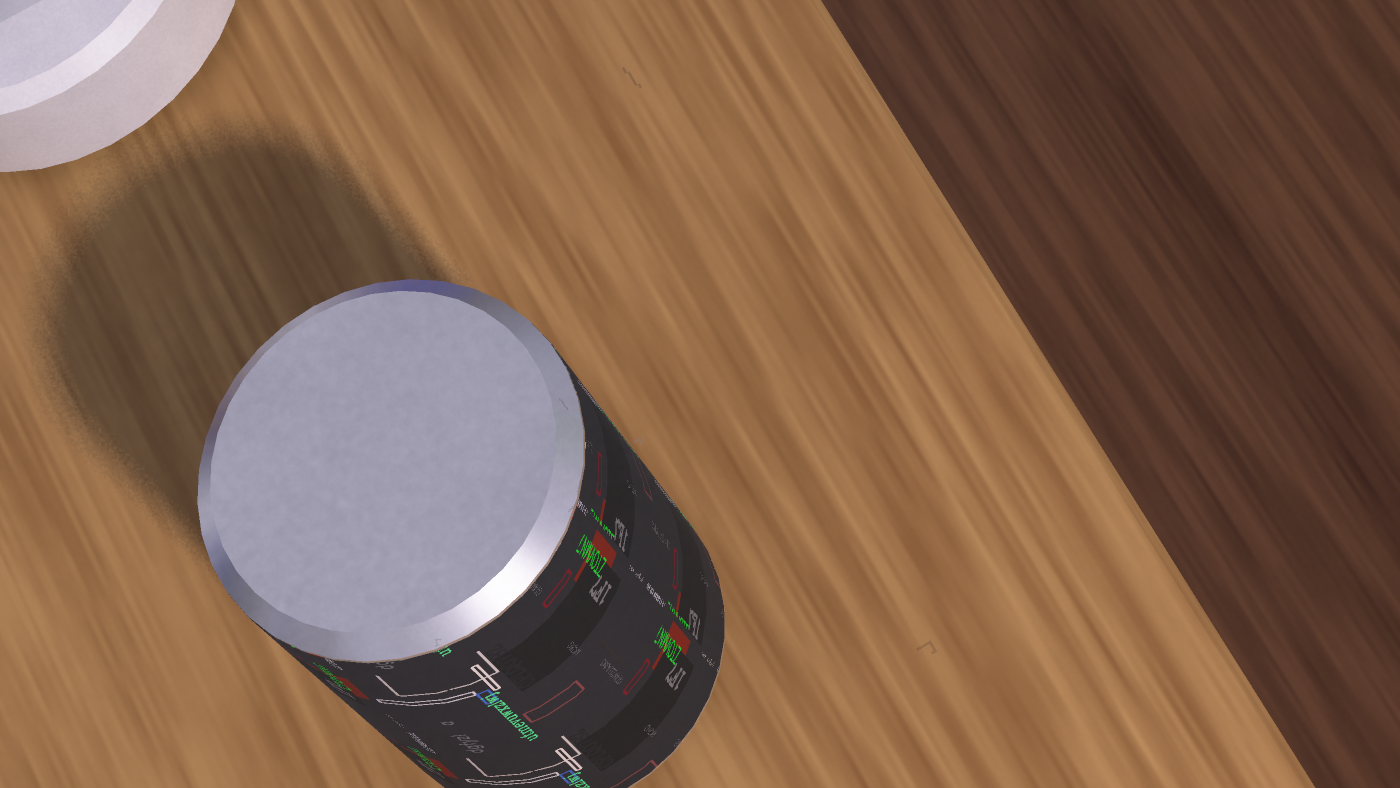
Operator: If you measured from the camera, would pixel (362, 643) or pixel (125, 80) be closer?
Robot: Pixel (362, 643)
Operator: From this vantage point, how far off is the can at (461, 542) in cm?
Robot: Approx. 70.9 centimeters
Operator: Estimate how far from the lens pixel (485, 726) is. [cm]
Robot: Approx. 74.6 centimeters
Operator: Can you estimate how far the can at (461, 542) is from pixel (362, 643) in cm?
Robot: Approx. 2.5 centimeters
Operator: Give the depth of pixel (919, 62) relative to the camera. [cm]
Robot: Approx. 155.9 centimeters
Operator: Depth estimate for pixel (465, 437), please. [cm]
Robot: Approx. 71.6 centimeters
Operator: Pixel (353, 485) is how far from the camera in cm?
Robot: Approx. 71.8 centimeters
